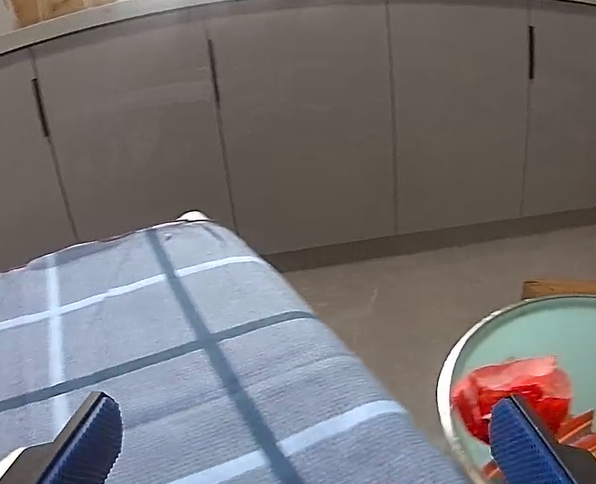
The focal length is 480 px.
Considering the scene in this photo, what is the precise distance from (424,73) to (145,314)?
1.001 meters

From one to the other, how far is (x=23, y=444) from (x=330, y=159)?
103.6 cm

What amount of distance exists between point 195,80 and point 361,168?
466 millimetres

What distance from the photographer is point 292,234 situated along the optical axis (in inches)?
49.72

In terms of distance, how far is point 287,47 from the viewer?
104.8 cm

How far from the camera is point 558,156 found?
126.7 centimetres

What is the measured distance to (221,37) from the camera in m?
1.017

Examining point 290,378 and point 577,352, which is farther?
point 577,352

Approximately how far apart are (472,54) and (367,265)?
2.102 feet

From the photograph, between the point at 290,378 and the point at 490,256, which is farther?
the point at 490,256

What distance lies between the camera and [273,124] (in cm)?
112.6

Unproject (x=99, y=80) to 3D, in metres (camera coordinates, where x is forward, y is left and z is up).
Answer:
(1.013, 0.459, 0.378)

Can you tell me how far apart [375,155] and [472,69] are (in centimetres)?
34.3

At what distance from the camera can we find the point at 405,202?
1.269 m

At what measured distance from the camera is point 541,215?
1.349 meters

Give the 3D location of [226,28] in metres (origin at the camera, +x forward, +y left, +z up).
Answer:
(1.008, 0.161, 0.483)

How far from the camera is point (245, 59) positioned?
3.437ft

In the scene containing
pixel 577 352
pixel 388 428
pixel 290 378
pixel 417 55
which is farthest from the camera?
pixel 417 55

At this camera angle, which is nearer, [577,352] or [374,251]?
[577,352]

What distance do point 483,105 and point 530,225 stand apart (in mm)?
428

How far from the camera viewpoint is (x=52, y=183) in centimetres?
109.9

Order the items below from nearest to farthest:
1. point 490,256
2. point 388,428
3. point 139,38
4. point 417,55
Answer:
point 388,428, point 139,38, point 417,55, point 490,256

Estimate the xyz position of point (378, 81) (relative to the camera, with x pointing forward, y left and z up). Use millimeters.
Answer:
(1113, -194, 389)
